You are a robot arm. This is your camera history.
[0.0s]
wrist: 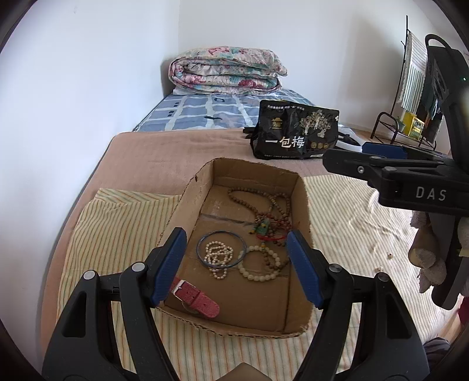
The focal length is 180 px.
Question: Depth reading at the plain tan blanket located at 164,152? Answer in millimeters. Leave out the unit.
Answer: 443

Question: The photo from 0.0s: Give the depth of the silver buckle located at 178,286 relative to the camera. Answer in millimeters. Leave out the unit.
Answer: 150

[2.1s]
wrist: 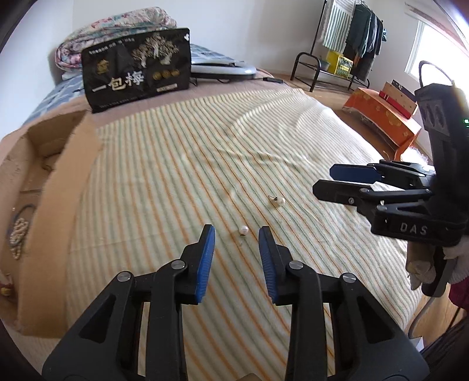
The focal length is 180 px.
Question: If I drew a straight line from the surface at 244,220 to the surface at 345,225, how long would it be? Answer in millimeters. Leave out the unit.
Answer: 121

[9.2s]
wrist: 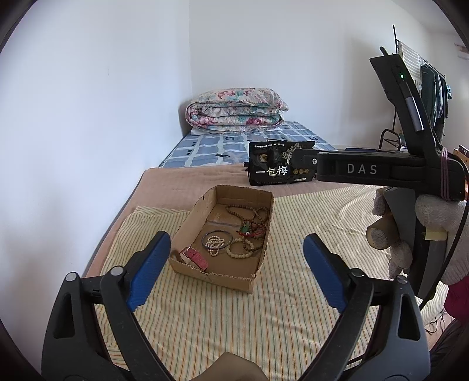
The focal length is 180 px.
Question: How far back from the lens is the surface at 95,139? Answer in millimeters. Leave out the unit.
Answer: 382

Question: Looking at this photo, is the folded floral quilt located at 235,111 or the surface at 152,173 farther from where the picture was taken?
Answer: folded floral quilt located at 235,111

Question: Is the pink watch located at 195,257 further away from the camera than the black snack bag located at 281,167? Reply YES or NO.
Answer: NO

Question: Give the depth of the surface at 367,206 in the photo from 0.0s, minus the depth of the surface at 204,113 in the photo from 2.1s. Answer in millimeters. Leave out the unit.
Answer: 49

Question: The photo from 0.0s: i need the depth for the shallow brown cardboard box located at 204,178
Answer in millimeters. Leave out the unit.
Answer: 310

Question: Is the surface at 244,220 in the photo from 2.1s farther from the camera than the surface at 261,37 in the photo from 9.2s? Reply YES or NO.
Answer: NO

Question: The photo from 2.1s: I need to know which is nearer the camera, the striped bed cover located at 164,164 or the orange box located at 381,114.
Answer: striped bed cover

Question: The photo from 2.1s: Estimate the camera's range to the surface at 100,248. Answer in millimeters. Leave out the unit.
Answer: 123

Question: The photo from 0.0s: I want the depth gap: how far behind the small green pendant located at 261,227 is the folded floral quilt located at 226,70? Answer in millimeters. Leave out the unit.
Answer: 677

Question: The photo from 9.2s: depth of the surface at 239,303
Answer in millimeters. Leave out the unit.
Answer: 267

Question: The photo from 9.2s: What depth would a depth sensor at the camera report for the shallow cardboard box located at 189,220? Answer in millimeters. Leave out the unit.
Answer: 385

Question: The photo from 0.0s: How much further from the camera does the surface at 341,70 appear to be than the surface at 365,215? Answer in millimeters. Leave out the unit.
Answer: 1027

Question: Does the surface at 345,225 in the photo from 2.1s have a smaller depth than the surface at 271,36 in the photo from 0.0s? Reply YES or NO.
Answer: YES

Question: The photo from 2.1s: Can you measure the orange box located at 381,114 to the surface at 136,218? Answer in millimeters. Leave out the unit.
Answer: 1722

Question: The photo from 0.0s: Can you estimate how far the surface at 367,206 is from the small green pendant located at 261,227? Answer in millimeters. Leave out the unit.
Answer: 269

